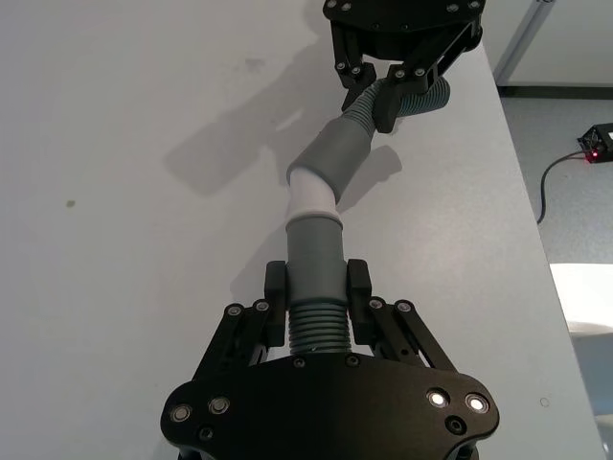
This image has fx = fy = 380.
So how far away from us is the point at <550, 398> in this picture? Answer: The camera is 21.0 cm from the point at <550, 398>.
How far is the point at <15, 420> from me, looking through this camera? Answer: Around 17.0 cm.
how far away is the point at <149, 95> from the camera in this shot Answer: The camera is 29.6 cm from the point at <149, 95>.
